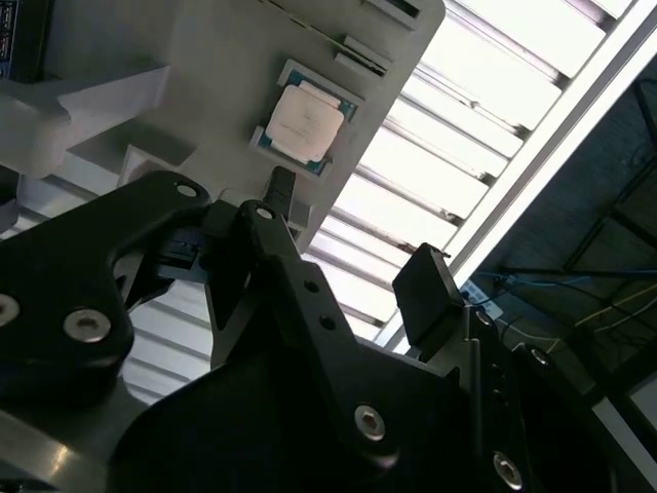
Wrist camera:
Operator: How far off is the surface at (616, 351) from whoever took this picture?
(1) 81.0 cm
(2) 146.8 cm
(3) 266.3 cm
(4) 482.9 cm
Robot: 2
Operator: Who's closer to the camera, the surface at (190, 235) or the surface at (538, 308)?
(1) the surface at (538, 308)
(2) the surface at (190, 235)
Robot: 2
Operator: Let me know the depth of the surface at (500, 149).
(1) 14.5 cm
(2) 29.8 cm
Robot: 2
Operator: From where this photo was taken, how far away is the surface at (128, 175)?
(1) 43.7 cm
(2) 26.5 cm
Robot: 2
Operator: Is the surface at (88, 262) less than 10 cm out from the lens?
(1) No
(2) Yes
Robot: 2
